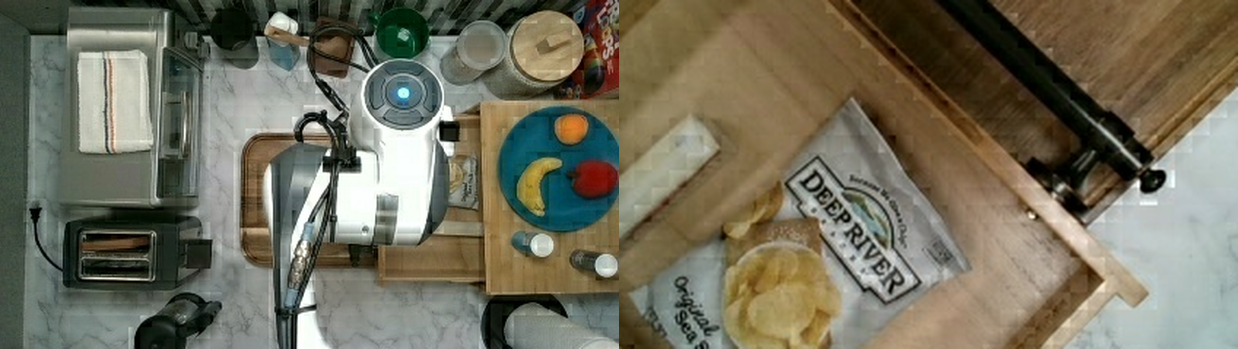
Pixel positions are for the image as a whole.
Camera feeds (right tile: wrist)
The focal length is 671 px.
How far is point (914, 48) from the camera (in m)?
0.464
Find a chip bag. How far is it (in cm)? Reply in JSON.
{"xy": [805, 276], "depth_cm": 39.9}
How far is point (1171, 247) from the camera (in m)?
0.453
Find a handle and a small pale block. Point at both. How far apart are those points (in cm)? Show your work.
Handle: pixel (988, 37), depth ≈ 38.9 cm
Small pale block: pixel (637, 194), depth ≈ 41.9 cm
Gap in the image plane ≈ 23.6 cm
Depth gap = 41.9 - 38.9 = 3.0 cm
Total distance = sqrt(gap in the image plane^2 + depth gap^2) = sqrt(23.6^2 + 3.0^2) = 23.8 cm
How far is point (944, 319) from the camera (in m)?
0.432
